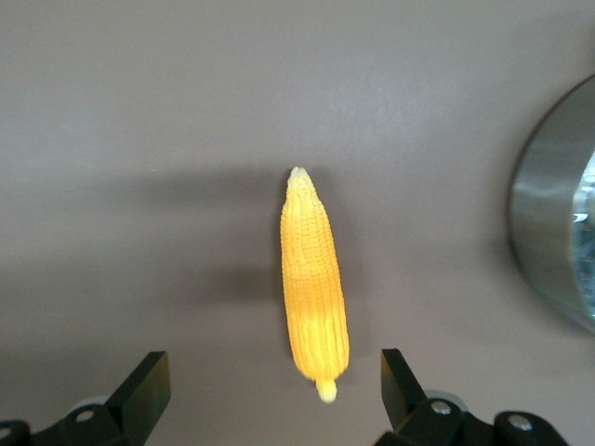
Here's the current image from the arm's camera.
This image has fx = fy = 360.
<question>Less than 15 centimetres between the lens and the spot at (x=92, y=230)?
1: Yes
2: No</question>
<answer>2: No</answer>
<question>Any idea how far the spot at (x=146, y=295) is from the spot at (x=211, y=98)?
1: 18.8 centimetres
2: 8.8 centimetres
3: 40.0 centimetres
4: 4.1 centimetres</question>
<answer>1: 18.8 centimetres</answer>
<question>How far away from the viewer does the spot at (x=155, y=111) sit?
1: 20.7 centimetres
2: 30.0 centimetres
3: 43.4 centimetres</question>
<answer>2: 30.0 centimetres</answer>
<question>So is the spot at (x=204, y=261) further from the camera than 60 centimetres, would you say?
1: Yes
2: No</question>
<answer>2: No</answer>
